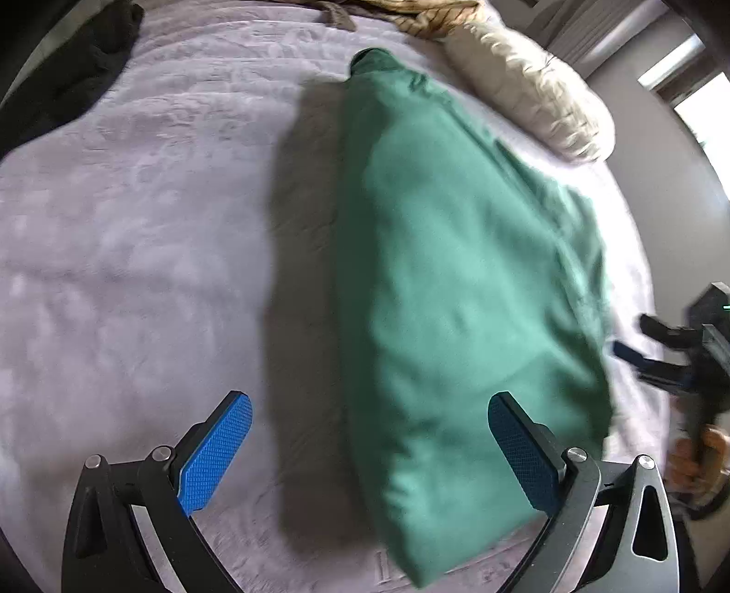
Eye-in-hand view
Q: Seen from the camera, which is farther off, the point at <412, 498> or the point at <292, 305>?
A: The point at <292, 305>
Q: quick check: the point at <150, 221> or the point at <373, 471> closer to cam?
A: The point at <373, 471>
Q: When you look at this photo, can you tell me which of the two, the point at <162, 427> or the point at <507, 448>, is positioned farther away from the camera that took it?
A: The point at <162, 427>
